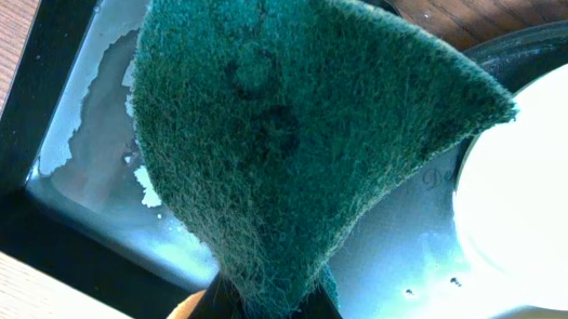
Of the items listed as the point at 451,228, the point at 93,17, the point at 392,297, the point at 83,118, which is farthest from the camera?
the point at 392,297

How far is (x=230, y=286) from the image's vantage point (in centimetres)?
7.1

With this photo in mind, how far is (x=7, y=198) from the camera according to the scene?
0.831 feet

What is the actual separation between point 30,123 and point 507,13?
32.1 cm

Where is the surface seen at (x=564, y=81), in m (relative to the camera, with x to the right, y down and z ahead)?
(0.175, -0.049, 0.226)

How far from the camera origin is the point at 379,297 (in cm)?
29.1

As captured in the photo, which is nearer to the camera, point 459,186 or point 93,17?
point 93,17

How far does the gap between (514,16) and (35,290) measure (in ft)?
1.399

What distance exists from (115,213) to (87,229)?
3.1 cm

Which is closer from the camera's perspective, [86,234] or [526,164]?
[526,164]

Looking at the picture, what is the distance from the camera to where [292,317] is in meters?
0.068

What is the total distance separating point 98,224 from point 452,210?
27.4 cm

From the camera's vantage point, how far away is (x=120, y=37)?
0.226 m

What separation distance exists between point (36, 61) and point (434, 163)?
0.269 metres

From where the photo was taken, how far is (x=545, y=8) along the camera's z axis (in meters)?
0.220

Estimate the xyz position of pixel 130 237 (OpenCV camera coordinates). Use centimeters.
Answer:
(-12.5, 6.3, 28.0)

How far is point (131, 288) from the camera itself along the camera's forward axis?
0.899ft

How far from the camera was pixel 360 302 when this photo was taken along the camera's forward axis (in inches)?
11.55

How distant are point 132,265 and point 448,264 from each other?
0.253m

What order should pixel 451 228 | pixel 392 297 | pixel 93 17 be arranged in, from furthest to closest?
pixel 392 297
pixel 451 228
pixel 93 17

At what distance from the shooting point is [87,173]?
261 mm

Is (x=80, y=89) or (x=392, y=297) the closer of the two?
(x=80, y=89)

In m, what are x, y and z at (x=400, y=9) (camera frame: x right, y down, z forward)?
(0.073, -0.095, 0.221)
